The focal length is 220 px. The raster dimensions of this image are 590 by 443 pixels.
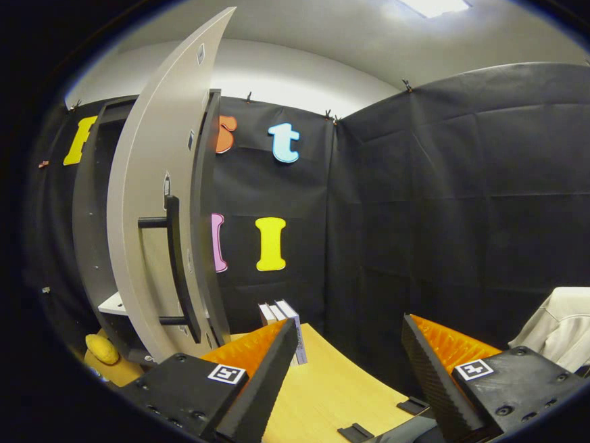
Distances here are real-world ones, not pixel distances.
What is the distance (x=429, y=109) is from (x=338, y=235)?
0.766 meters

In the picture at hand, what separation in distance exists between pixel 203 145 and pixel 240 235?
597 mm

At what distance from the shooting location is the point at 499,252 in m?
0.380

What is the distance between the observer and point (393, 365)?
26.25 inches

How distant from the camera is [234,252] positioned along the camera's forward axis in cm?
93.6

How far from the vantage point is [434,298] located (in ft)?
1.815

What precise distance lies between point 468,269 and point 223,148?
3.591ft

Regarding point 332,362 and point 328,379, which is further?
point 332,362

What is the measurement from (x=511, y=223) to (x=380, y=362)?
2.801 feet

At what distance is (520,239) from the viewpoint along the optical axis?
324mm

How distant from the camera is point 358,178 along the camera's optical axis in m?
0.945

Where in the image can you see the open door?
(149,197)

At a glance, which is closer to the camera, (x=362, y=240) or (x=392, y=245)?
(x=392, y=245)

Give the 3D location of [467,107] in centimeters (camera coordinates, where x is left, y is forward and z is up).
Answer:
(-53.5, 44.4, 44.5)

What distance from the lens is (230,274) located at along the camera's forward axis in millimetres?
923

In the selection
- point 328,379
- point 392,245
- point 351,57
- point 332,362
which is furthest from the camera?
point 351,57

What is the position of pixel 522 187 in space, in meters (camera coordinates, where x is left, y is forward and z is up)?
(-0.585, 0.319, 0.110)

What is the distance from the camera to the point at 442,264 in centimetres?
54.4

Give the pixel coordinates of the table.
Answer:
[325, 400]
